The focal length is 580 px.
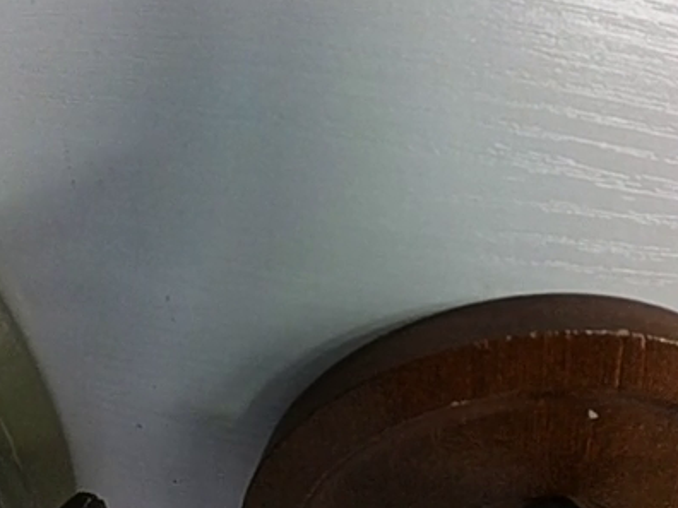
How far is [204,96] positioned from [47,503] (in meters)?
0.10

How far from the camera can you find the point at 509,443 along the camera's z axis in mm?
85

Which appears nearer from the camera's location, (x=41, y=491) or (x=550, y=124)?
(x=550, y=124)

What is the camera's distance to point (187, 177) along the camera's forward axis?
8.5cm

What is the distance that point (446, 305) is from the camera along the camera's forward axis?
86 mm

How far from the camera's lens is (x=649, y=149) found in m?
0.07

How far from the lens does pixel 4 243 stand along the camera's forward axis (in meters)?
0.10

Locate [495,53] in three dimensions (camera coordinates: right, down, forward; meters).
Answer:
(0.021, -0.026, 0.071)

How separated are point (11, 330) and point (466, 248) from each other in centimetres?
8.7

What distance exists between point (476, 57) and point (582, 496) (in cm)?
7.4

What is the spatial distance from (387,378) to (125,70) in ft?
0.20

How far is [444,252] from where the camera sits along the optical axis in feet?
0.27

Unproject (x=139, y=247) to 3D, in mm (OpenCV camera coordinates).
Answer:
(-33, -1, 92)

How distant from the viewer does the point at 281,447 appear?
0.299ft

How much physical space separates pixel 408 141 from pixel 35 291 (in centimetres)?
7.4

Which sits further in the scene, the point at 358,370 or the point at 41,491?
the point at 41,491

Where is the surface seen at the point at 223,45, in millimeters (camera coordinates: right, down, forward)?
(-16, -29, 77)

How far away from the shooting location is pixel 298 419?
0.296 feet

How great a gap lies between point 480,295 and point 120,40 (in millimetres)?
66

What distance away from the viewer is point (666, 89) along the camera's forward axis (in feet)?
0.22

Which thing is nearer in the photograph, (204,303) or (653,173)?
(653,173)
